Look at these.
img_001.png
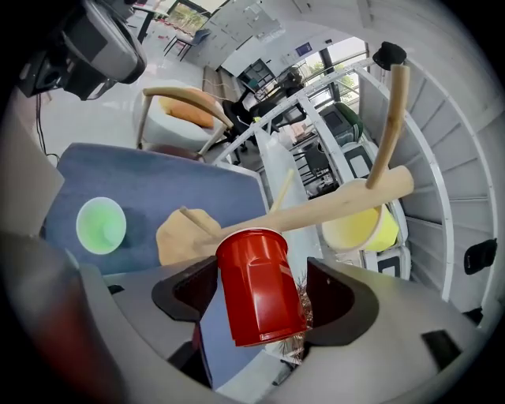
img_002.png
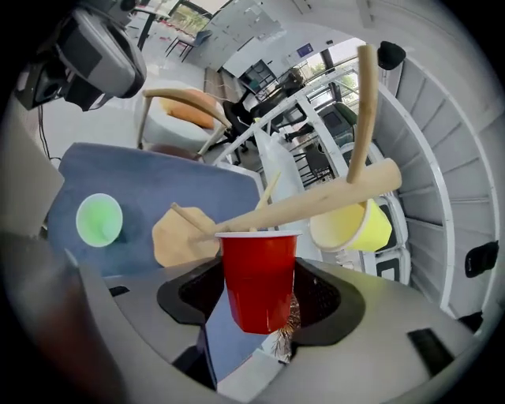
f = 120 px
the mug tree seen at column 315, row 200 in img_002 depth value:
0.08 m
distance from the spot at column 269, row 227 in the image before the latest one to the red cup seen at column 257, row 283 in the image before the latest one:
0.05 m
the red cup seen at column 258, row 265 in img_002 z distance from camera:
0.07 m
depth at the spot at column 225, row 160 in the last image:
1.26 m
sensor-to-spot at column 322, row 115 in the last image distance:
0.64 m
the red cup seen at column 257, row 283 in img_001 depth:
0.09 m
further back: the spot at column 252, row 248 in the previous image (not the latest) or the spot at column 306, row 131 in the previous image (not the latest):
the spot at column 306, row 131 in the previous image (not the latest)
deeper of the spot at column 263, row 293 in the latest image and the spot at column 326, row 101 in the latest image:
the spot at column 326, row 101 in the latest image
